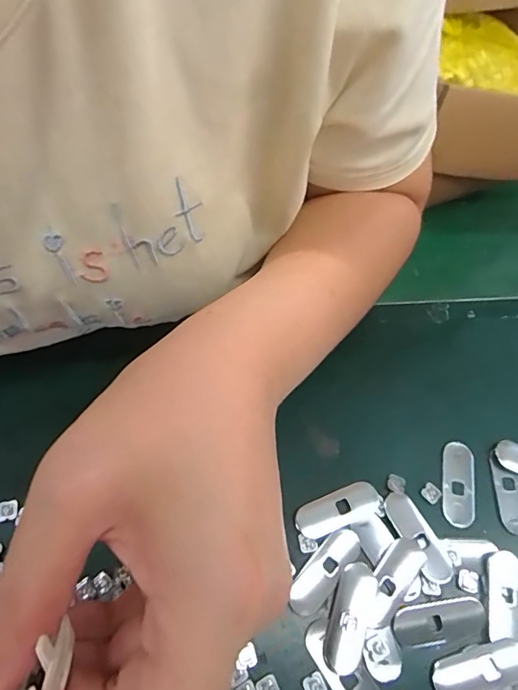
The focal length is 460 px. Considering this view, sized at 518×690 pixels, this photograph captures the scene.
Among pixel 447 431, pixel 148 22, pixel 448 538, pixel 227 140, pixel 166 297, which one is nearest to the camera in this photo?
pixel 148 22

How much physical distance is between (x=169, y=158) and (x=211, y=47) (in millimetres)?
41

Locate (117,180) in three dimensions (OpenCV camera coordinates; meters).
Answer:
(-0.055, -0.064, 0.180)

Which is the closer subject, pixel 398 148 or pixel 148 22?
pixel 148 22

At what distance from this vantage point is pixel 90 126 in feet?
0.545

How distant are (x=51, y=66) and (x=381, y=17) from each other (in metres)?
0.119

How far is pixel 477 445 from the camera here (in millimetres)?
294

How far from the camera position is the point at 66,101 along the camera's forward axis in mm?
160

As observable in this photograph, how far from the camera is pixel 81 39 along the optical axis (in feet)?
0.490

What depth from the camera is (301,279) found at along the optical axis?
201mm

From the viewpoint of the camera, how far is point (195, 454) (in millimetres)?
118

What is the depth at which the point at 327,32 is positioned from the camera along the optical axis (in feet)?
0.534

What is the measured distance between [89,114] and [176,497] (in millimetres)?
136

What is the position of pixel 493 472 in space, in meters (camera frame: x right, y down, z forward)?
(0.146, 0.079, 0.286)

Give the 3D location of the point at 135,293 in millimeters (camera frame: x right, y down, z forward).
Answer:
(-59, -24, 219)

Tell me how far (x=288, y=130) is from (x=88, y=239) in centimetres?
9.6

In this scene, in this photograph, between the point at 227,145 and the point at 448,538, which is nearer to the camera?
the point at 227,145

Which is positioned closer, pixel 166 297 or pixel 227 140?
pixel 227 140

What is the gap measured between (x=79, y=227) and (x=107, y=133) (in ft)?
0.141

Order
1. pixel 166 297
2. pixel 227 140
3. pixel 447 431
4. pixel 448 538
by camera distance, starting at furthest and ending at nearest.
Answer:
1. pixel 447 431
2. pixel 448 538
3. pixel 166 297
4. pixel 227 140

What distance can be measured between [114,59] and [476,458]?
284 millimetres

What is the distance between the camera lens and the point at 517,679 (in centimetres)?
22.9

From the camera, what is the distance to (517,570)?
10.03 inches
